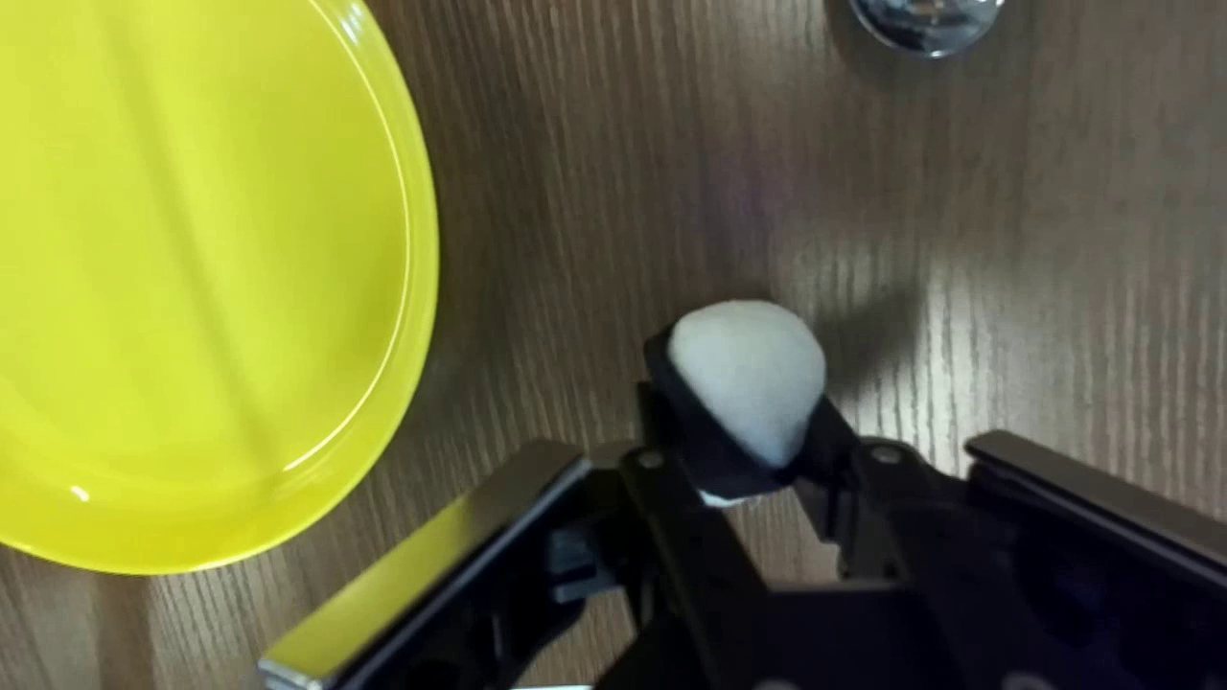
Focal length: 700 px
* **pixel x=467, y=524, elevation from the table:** 9 centimeters
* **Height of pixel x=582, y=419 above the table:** 0 centimeters
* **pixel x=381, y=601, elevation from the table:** 10 centimeters
